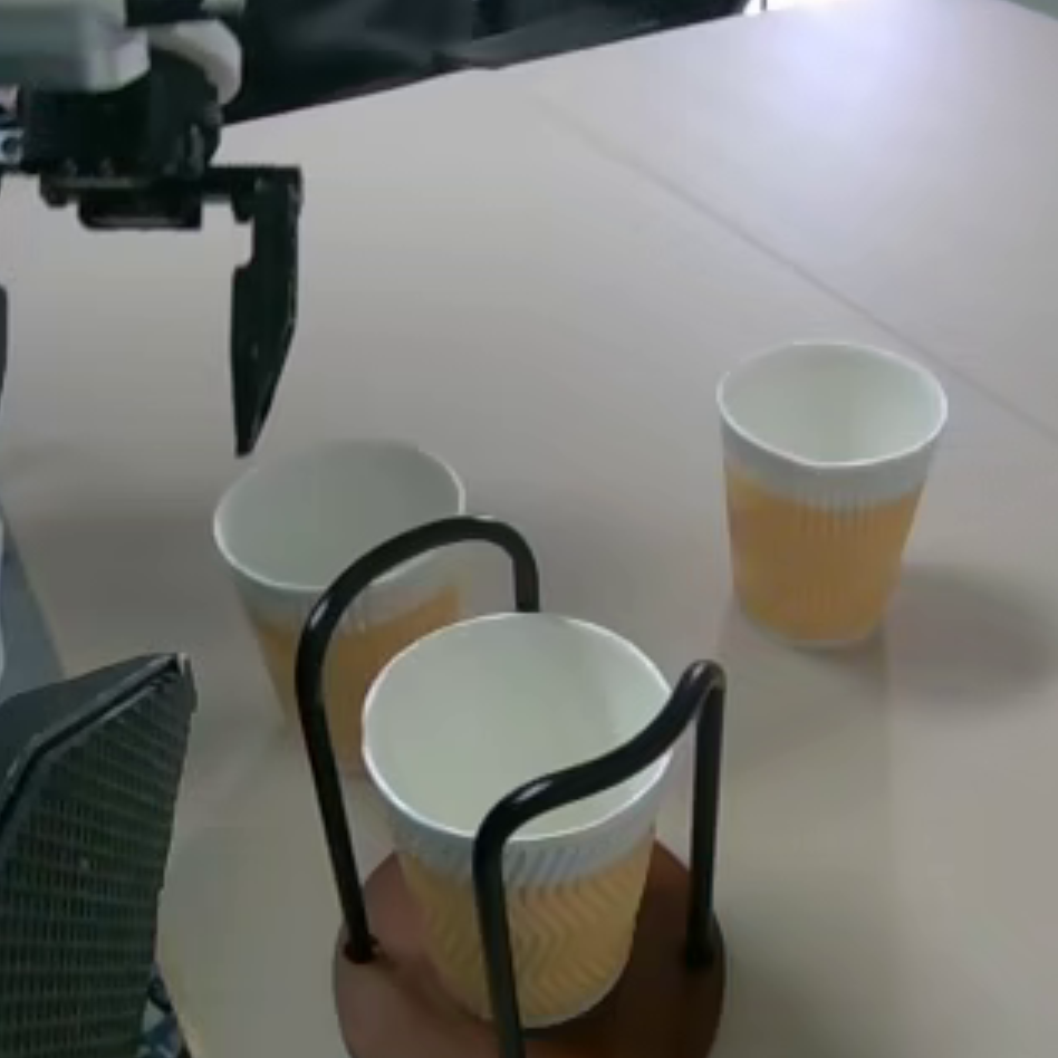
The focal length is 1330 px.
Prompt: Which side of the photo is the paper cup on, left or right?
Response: Right.

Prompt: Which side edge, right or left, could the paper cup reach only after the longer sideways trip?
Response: Left.

